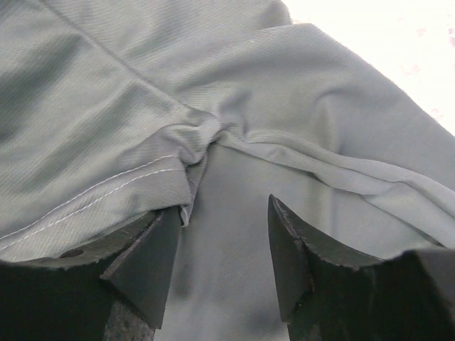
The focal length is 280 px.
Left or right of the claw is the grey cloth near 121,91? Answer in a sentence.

To bring the tool in line with the grey cloth near 121,91, nudge it left.

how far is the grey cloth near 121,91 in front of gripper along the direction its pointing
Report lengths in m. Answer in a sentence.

The along-axis distance from the fingertips to the grey cloth near 121,91 works out to 0.04 m.

